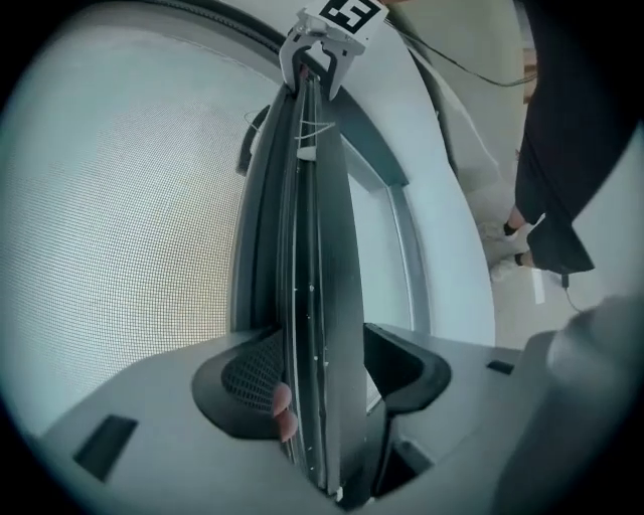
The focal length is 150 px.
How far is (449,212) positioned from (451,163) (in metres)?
0.272

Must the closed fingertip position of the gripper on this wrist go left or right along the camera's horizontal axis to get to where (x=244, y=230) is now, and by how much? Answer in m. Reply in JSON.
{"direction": "left", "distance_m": 0.063}

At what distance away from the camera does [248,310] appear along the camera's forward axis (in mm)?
91

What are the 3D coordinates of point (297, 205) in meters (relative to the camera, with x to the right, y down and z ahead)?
(-0.021, -0.041, 0.121)

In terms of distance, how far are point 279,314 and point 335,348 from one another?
55 mm

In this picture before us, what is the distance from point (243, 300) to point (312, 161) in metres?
0.136

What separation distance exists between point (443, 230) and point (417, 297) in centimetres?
34.0

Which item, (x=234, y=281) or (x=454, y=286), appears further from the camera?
(x=454, y=286)

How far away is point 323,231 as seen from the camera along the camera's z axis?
0.125 m

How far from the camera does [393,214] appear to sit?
0.744m

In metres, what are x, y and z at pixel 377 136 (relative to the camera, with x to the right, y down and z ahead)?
(0.221, -0.479, 0.499)

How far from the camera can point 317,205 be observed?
0.414ft

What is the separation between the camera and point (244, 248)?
0.317 ft

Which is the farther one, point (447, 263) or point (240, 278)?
point (447, 263)

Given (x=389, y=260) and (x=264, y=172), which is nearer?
(x=264, y=172)

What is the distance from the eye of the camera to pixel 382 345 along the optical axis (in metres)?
0.069

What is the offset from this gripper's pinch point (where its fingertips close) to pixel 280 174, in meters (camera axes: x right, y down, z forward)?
(-0.044, -0.123, 0.009)

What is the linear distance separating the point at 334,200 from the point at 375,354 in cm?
13.0

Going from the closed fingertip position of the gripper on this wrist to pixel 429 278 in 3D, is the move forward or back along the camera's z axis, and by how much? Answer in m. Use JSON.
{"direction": "forward", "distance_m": 0.503}

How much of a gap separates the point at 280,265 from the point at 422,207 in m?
0.836

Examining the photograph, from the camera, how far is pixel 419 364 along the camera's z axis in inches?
1.79

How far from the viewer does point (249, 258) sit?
0.098 metres

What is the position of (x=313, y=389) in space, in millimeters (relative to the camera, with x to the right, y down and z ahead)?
(-7, 107, 97)

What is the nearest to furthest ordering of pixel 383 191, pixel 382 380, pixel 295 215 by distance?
pixel 382 380, pixel 295 215, pixel 383 191

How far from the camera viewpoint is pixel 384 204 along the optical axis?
72.8cm

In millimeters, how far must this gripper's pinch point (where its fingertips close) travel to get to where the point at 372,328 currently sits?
38

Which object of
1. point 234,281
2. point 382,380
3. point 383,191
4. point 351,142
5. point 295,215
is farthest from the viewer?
point 383,191
